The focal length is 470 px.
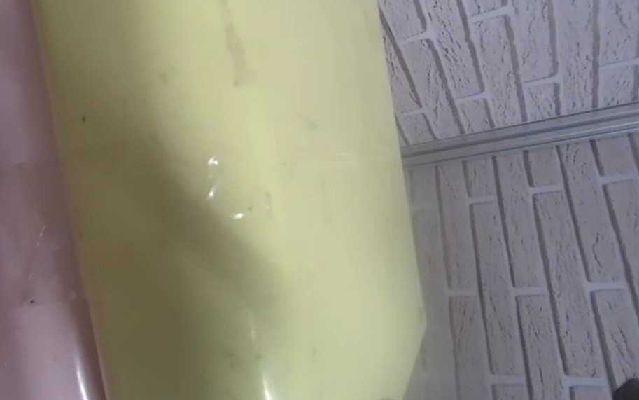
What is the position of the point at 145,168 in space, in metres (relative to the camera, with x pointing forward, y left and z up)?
(0.120, 0.047, 0.008)

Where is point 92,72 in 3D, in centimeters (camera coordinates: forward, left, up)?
(11.9, 6.3, 3.3)

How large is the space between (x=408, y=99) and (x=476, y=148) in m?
0.151

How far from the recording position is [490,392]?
782 millimetres

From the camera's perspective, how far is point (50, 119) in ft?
0.460

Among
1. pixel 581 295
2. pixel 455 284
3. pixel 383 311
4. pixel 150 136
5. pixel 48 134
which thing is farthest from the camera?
pixel 455 284

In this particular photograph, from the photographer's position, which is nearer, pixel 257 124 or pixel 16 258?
pixel 257 124

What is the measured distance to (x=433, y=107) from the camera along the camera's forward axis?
32.38 inches

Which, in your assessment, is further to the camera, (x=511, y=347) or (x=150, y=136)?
(x=511, y=347)

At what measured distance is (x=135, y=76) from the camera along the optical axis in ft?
0.378

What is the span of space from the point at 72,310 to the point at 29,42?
8.6 cm

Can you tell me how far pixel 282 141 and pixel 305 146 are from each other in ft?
0.055

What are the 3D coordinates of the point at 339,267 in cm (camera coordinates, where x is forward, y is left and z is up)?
(17.1, -0.5, -2.1)

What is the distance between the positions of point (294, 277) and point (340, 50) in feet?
0.327

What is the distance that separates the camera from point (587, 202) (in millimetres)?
808

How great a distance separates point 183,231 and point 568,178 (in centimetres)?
81.4

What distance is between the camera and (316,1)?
17.5 centimetres

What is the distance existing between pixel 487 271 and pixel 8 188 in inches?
30.78

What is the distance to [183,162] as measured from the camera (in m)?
0.118

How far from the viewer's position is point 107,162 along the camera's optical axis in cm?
12.3

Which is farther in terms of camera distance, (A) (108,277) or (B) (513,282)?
(B) (513,282)

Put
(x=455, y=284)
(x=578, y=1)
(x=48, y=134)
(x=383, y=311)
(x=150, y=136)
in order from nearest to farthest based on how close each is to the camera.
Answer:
1. (x=150, y=136)
2. (x=48, y=134)
3. (x=383, y=311)
4. (x=578, y=1)
5. (x=455, y=284)

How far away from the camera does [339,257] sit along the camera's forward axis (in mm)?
172
